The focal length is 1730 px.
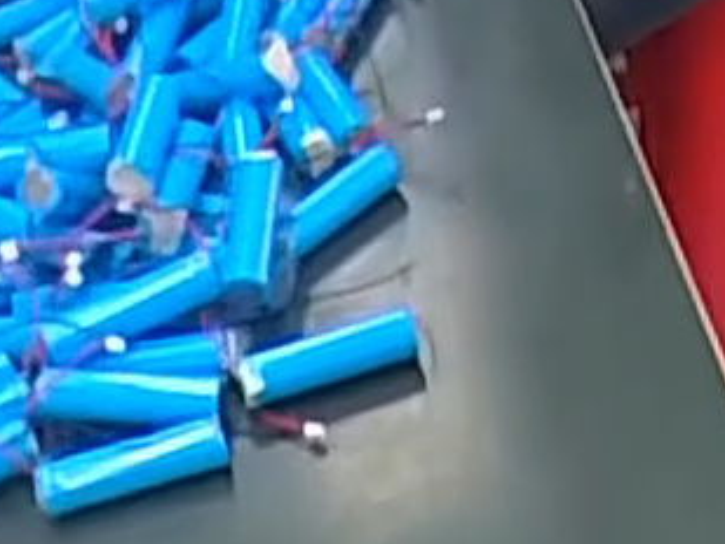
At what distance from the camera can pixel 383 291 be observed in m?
0.51

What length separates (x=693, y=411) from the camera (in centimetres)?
57.2

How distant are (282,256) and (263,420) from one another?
0.06 metres

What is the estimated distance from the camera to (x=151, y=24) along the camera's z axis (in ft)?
1.95

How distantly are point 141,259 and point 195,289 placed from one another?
0.114 ft

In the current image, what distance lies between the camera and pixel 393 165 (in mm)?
542

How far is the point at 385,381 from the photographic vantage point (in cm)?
49.2

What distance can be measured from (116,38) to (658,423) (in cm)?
22.3

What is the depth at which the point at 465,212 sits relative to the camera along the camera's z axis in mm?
546

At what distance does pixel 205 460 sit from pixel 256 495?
0.07m

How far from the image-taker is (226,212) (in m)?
0.53

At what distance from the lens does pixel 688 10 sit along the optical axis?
3.699ft

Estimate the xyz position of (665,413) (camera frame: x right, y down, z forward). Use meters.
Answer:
(0.100, 0.047, 0.567)

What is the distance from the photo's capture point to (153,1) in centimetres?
59.5

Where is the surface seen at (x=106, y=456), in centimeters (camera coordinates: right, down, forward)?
(-6.7, 4.8, 45.7)

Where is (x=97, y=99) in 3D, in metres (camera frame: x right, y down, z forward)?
(-0.086, -0.056, 0.573)
